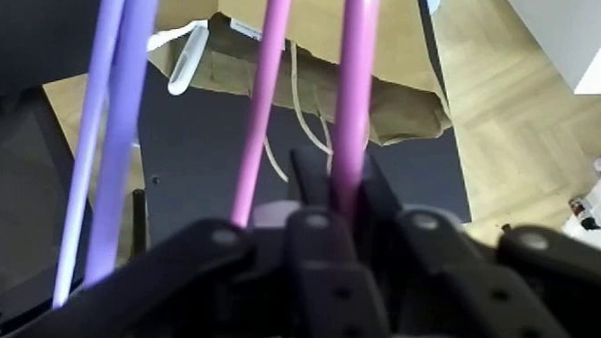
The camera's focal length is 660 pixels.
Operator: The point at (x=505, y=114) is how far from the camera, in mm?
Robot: The point at (x=505, y=114) appears at a camera distance of 2227 mm.
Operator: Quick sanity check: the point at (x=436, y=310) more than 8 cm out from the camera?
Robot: Yes.
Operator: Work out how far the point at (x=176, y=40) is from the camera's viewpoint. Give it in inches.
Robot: Relative to the camera, the point at (x=176, y=40) sits at a depth of 23.8 in.
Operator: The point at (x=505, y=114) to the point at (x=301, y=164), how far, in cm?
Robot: The estimated distance from the point at (x=301, y=164) to the point at (x=505, y=114) is 217.3 cm.
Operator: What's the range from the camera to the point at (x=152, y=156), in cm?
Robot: The estimated depth of the point at (x=152, y=156) from the camera is 88.6 cm.
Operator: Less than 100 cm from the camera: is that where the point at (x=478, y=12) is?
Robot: No.
